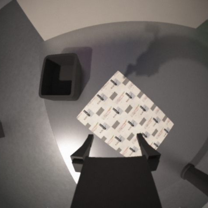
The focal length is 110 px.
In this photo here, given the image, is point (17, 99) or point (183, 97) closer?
point (183, 97)

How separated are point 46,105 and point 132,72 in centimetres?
32.1

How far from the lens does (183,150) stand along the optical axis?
34.0 centimetres

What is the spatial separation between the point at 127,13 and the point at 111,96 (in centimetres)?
46.5

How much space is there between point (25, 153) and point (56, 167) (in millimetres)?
527

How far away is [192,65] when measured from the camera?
0.367 m

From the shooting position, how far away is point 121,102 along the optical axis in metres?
0.341

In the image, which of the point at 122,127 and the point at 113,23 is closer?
the point at 122,127

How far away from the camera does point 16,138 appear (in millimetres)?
1143

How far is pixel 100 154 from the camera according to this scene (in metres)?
0.328

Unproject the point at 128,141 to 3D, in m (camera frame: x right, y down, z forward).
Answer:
(0.080, 0.127, 0.334)

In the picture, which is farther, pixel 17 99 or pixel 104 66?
pixel 17 99

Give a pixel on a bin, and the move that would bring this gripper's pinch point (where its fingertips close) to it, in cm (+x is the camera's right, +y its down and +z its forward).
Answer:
(60, 77), offset (-16.5, -13.7, 18.0)

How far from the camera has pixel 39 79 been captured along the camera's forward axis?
120.9 centimetres

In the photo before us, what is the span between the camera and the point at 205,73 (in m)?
0.370

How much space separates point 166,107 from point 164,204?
234.8 cm

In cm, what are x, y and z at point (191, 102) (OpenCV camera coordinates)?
(38.4, -0.7, 35.4)

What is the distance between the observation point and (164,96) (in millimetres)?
349
